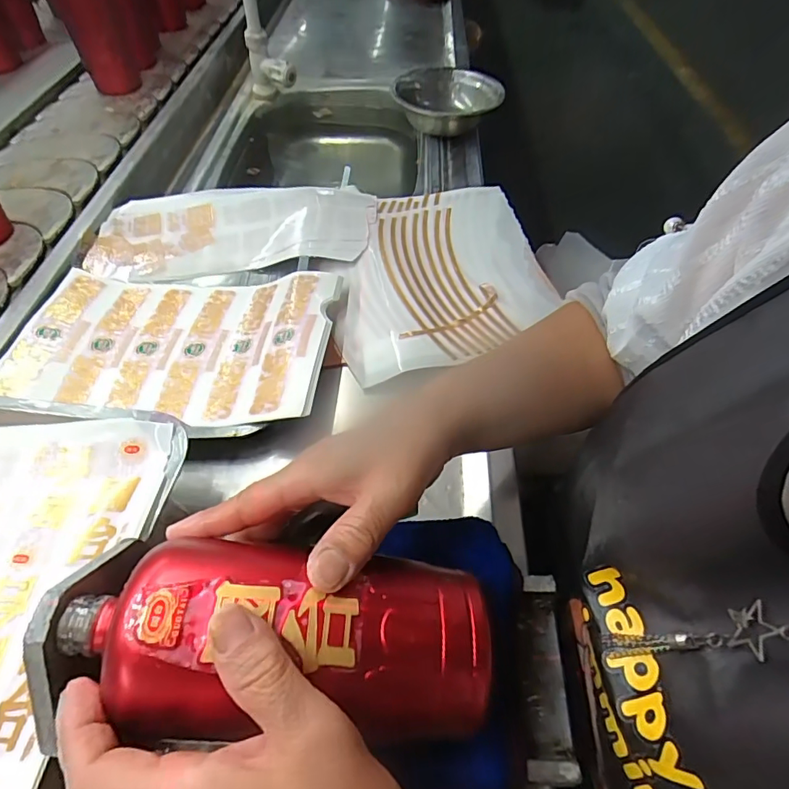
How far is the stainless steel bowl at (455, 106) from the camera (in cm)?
73.2
